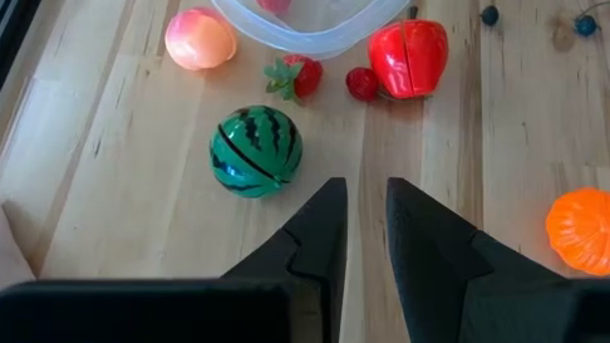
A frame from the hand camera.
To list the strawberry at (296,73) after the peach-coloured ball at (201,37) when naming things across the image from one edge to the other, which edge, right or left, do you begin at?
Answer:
left
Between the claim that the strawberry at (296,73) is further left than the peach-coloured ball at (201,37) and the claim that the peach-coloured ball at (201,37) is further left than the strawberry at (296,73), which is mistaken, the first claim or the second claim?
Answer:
the first claim
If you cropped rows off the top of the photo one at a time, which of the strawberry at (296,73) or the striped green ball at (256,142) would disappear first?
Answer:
the strawberry
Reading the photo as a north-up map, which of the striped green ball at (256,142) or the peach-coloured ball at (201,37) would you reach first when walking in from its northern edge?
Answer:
the peach-coloured ball
